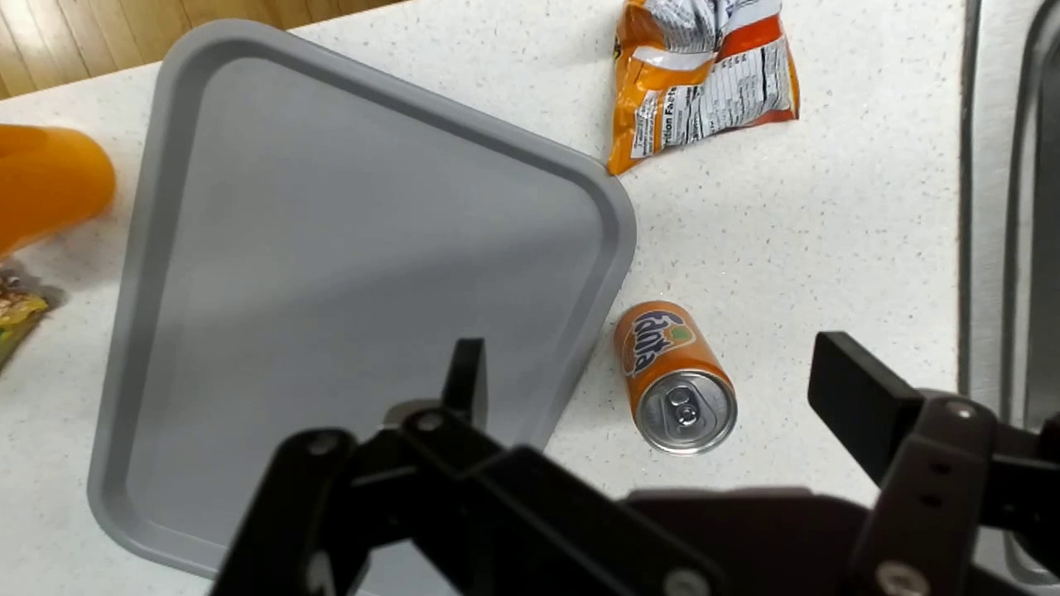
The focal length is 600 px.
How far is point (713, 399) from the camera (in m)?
0.320
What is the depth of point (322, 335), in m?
0.424
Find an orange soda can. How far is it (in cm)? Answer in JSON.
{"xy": [675, 376], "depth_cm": 31.8}
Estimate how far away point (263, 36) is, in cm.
34.6
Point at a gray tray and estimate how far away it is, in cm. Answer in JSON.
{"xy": [373, 206], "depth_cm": 39.3}
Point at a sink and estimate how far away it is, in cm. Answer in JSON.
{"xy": [994, 165], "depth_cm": 37.6}
